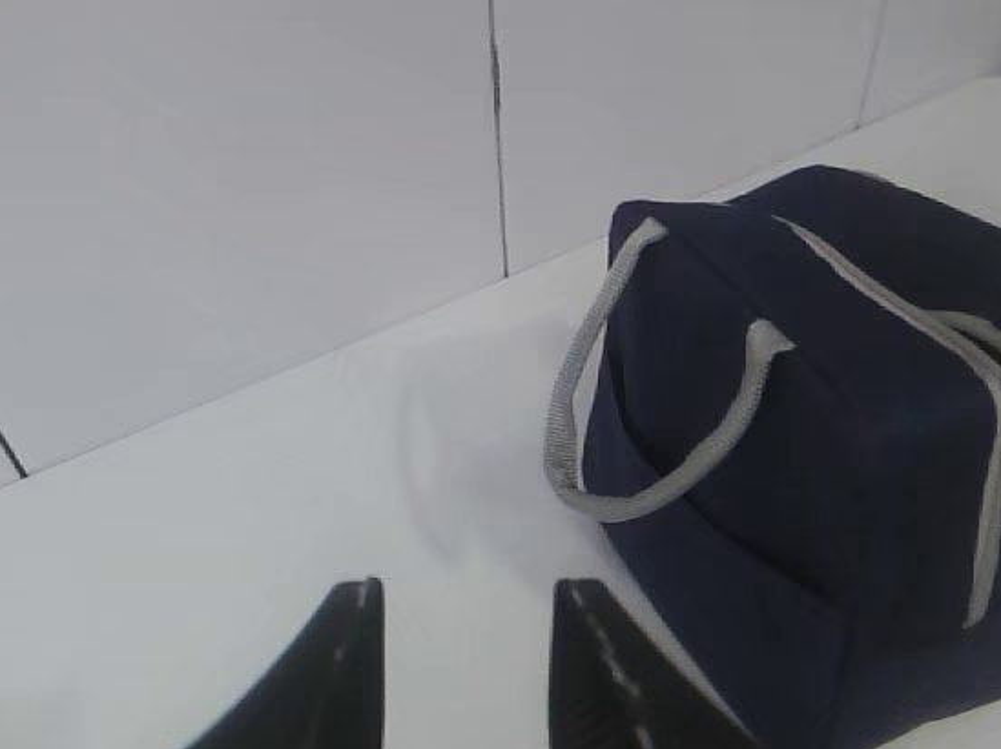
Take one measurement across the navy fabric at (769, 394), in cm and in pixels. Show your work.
Actual span: about 24.6 cm
Endpoints: (690, 205), (908, 728)
Span in pixels = sqrt((908 - 690)^2 + (728 - 205)^2) = 567 px
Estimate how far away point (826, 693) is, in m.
0.366
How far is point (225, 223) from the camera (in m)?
0.600
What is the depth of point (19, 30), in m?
0.478
